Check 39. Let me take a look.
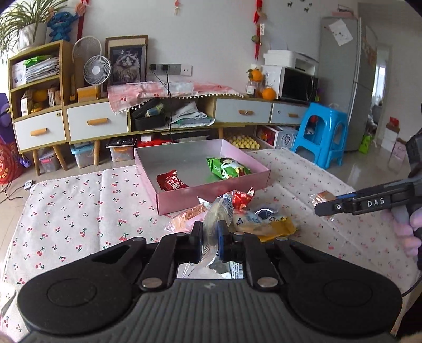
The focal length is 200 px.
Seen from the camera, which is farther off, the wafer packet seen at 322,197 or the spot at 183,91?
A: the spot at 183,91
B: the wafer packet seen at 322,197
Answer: A
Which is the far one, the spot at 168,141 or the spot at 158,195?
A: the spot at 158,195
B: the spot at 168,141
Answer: B
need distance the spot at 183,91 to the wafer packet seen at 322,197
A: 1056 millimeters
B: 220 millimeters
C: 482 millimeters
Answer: A
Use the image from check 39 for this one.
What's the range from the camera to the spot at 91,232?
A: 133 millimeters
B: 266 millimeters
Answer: B
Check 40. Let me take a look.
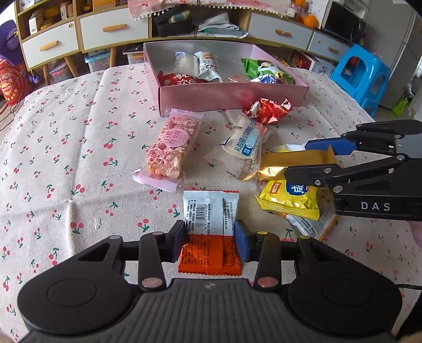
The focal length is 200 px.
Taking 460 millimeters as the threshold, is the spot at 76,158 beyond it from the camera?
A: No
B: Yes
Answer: A
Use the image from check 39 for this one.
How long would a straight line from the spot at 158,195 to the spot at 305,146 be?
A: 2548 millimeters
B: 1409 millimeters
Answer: B
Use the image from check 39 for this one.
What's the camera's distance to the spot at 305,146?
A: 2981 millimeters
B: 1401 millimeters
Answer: B
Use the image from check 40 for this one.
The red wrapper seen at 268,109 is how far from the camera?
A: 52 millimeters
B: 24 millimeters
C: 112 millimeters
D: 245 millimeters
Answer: D
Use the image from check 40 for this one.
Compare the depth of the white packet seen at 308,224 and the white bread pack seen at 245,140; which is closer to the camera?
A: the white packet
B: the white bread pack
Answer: A
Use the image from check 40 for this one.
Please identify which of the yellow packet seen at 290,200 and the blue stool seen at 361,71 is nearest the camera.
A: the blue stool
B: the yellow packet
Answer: B
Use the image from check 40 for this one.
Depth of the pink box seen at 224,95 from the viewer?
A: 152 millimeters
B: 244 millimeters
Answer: B
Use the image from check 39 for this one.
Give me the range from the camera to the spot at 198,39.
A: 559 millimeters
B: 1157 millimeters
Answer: B
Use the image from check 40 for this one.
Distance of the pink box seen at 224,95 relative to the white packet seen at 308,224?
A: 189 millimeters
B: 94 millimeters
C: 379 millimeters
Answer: A
